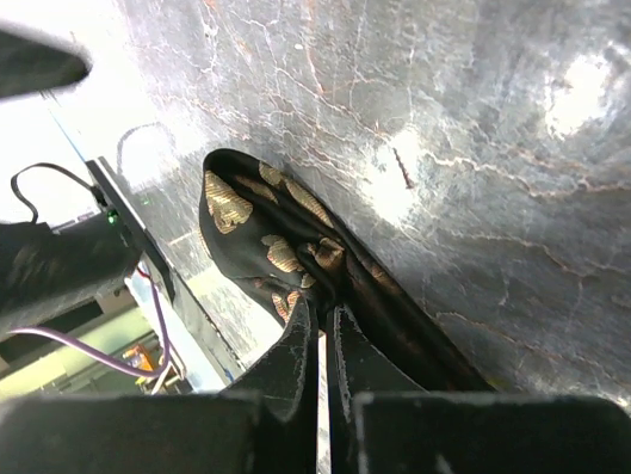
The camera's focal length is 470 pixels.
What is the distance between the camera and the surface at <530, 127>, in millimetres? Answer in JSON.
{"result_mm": 73}
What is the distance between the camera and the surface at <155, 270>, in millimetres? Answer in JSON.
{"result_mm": 466}
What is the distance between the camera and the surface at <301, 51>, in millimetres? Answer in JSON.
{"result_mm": 115}
